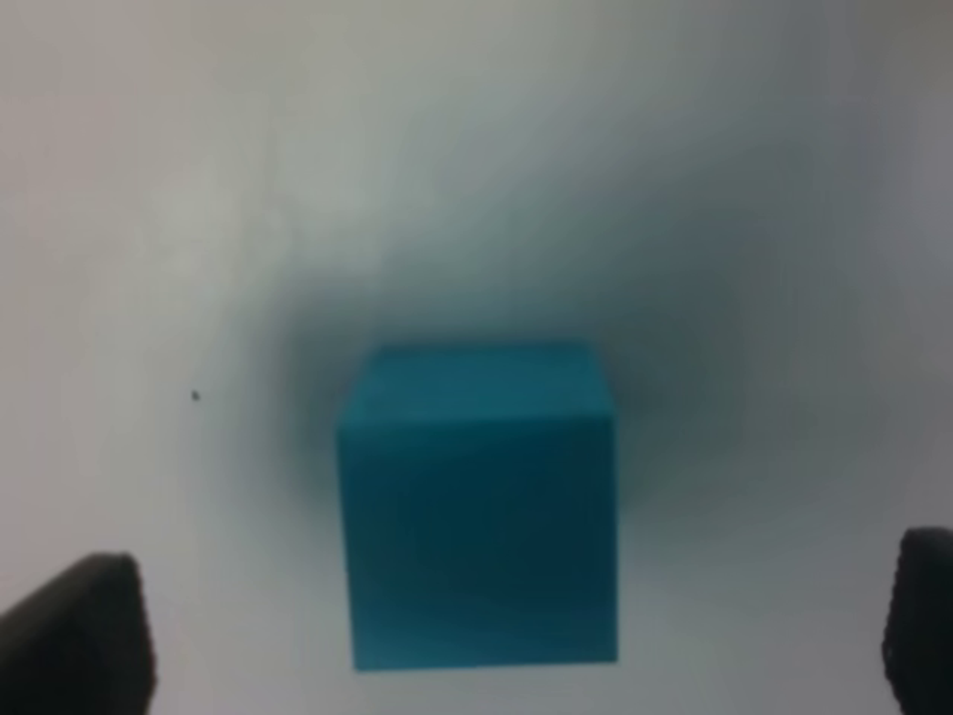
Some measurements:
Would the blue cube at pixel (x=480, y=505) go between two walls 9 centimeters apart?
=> yes
